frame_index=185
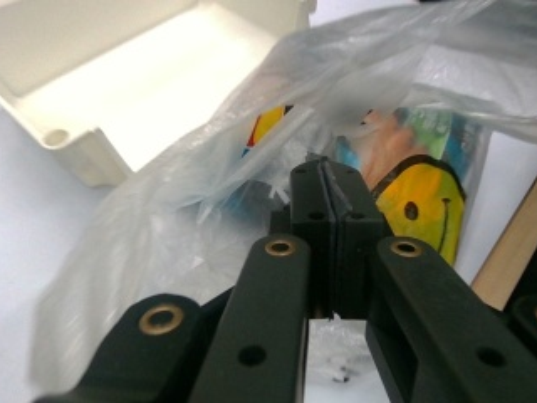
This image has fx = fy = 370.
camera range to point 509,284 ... 28.0 cm.
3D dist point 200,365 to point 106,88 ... 40.8 cm.
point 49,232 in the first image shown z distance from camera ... 31.0 cm.
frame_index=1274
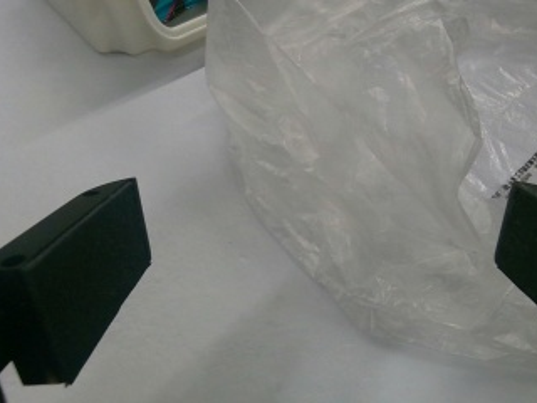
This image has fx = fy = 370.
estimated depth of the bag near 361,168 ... 16.8 cm.
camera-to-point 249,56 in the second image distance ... 14.3 cm.
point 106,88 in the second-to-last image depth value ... 40.5 cm.
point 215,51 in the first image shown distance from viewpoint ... 44.2 cm.
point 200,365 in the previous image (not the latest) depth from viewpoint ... 6.2 cm.
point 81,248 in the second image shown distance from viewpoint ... 7.0 cm.
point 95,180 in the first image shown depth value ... 32.1 cm.
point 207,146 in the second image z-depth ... 20.2 cm.
